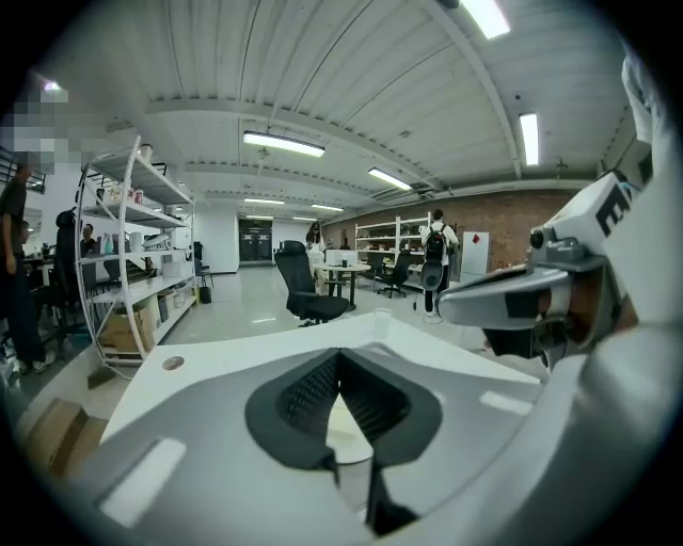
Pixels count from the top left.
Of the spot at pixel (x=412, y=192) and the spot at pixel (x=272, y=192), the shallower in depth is the spot at pixel (x=412, y=192).
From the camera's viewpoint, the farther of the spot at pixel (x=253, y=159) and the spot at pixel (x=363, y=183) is the spot at pixel (x=363, y=183).
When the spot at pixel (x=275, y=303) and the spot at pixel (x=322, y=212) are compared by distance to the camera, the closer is the spot at pixel (x=275, y=303).
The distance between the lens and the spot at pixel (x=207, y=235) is 13.5 ft.
